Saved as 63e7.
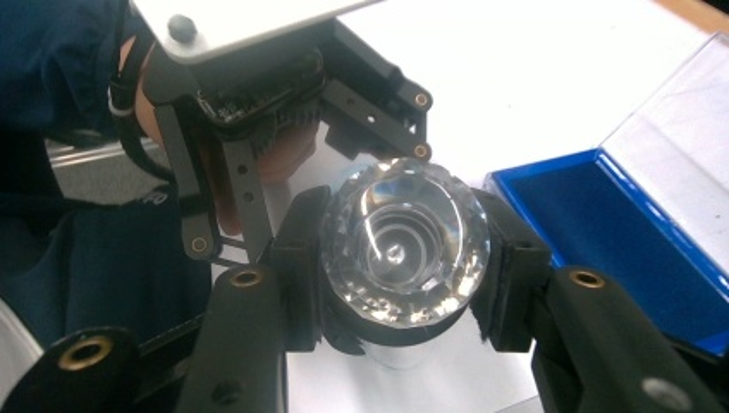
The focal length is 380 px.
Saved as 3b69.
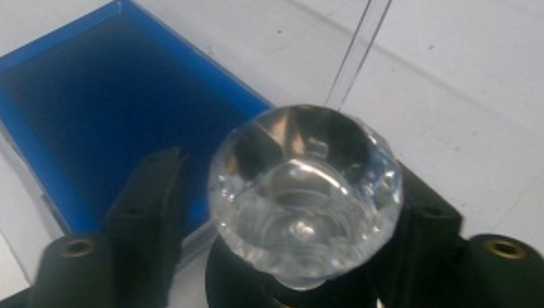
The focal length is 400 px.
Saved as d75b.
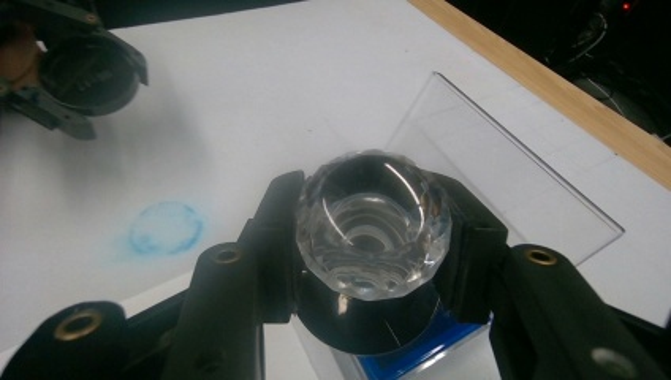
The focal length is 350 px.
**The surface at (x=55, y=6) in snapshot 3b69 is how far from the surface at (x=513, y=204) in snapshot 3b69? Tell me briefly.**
About 25.2 cm.

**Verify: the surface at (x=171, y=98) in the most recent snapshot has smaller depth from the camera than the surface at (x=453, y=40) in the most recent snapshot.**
Yes

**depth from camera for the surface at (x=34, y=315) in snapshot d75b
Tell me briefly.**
Depth: 19.9 cm.

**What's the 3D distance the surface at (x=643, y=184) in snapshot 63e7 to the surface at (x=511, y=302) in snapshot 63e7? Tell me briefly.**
roughly 24.5 cm

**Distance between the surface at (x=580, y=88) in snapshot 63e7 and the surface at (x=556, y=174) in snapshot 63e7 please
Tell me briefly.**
Roughly 13.0 cm.

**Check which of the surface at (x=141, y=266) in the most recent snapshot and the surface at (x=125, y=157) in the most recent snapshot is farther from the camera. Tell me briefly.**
I'd go with the surface at (x=125, y=157) in the most recent snapshot.

